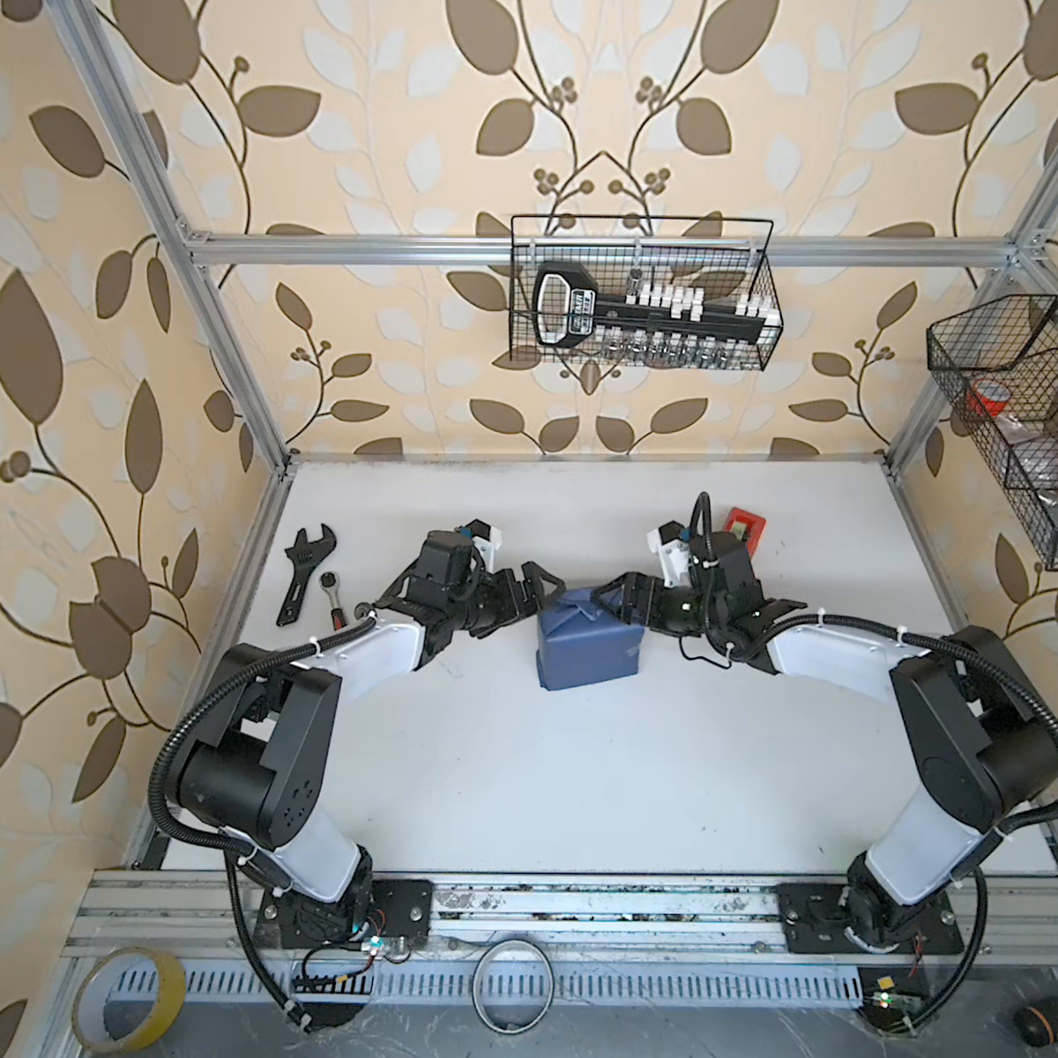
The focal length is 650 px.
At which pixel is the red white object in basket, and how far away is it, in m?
(987, 394), 0.897 m
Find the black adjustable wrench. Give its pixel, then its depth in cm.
(306, 552), 108.0 cm
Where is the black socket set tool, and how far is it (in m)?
(645, 324), 0.869 m
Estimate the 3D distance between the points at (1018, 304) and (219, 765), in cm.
113.7
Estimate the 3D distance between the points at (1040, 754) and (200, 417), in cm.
112.6
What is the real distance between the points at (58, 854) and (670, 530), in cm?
81.0
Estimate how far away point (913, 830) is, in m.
0.578
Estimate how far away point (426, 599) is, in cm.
74.2
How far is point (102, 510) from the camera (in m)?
0.795
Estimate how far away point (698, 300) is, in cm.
82.8
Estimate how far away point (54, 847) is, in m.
0.723
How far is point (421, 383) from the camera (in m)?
1.138
